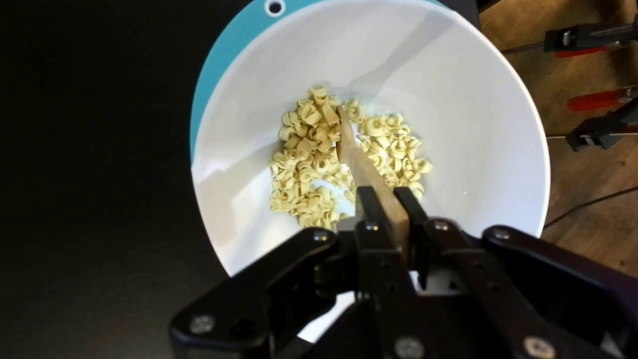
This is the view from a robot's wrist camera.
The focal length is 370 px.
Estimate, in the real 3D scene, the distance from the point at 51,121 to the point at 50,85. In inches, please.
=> 1.6in
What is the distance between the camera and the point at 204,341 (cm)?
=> I'd estimate 7.9cm.
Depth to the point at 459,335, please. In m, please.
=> Close to 0.083m.
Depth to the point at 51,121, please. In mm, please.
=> Around 416mm.
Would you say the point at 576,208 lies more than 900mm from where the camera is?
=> yes
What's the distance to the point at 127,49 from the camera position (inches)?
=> Its depth is about 16.2in.
